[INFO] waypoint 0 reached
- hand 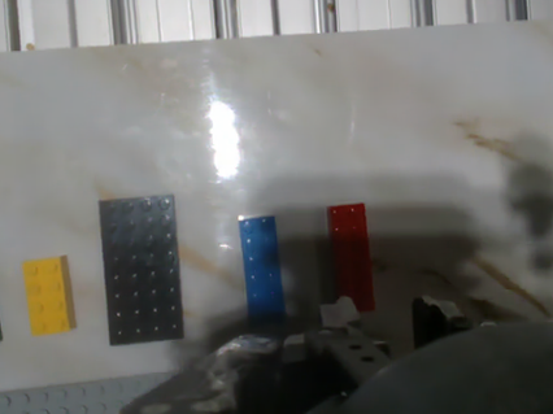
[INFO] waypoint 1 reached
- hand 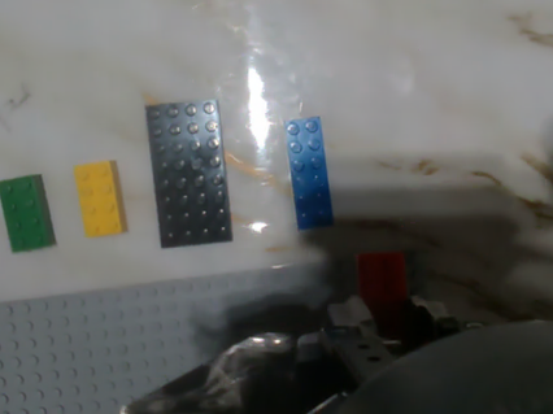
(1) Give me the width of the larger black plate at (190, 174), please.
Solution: about 32 mm
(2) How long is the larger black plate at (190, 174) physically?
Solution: about 63 mm
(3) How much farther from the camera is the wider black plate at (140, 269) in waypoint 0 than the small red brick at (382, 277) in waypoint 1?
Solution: 48 mm
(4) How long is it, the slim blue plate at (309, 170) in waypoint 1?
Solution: about 48 mm
